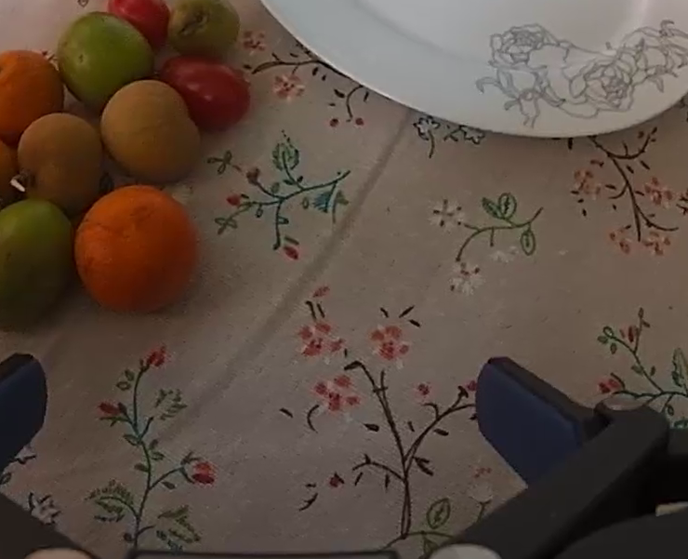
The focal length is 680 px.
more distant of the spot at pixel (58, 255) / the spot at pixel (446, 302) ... The spot at pixel (446, 302).
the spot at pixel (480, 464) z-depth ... 181 mm.
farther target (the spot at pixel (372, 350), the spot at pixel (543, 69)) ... The spot at pixel (543, 69).
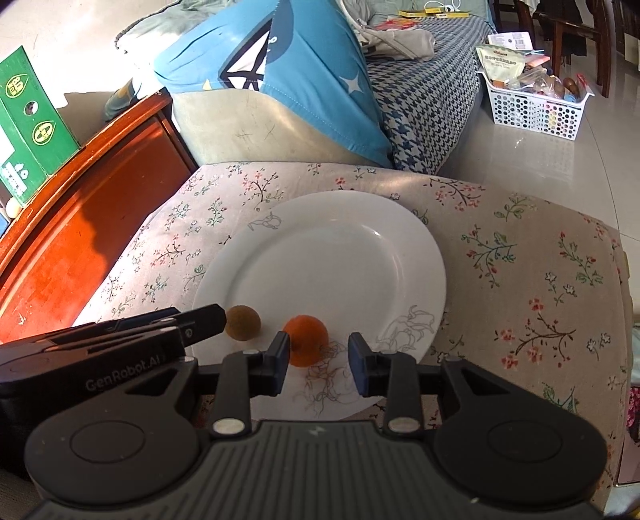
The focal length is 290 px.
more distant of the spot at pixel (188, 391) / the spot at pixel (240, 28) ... The spot at pixel (240, 28).
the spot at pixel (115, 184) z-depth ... 361 mm.
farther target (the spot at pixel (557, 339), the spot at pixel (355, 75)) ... The spot at pixel (355, 75).
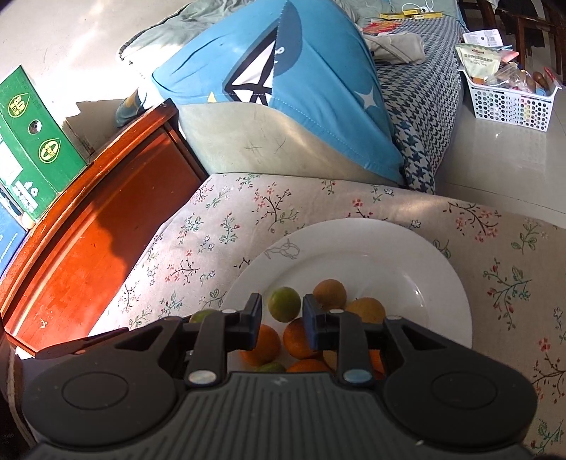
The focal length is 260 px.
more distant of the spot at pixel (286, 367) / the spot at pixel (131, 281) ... The spot at pixel (131, 281).
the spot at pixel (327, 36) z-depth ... 172 mm.
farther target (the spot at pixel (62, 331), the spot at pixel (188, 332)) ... The spot at pixel (62, 331).
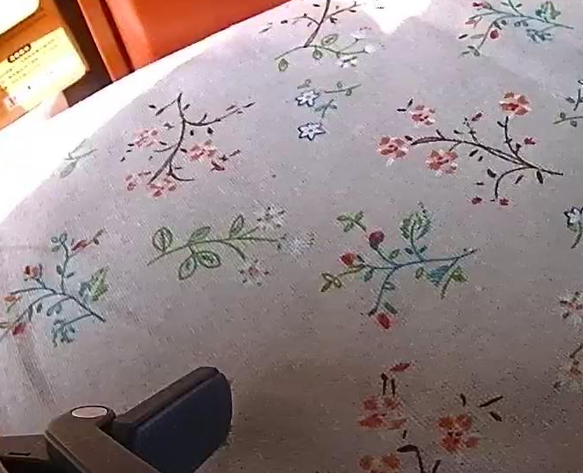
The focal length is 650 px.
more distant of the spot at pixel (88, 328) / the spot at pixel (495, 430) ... The spot at pixel (88, 328).
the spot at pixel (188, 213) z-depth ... 219 mm.
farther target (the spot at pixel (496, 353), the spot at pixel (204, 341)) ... The spot at pixel (204, 341).
